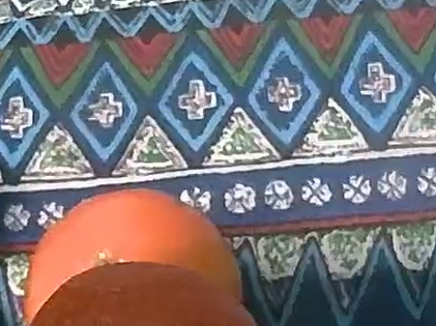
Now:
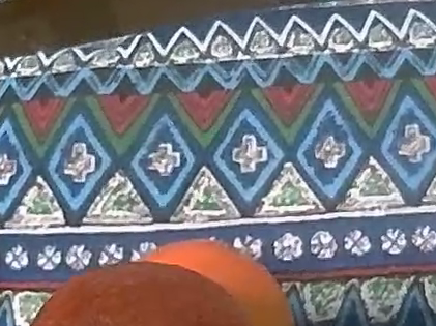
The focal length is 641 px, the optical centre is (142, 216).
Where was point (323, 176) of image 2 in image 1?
[278, 120]
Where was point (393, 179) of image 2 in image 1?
[354, 122]
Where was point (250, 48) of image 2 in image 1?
out of view
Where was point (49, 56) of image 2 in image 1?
out of view
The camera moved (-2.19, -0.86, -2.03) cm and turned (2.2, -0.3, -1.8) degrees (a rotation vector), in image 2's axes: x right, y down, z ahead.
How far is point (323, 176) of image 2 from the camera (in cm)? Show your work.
In image 1: (278, 120)
Lens distortion: too large to triangulate
Estimated depth ≈ 25.9 cm
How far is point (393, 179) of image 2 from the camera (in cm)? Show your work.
In image 1: (354, 122)
Lens distortion: too large to triangulate
Estimated depth ≈ 25.0 cm
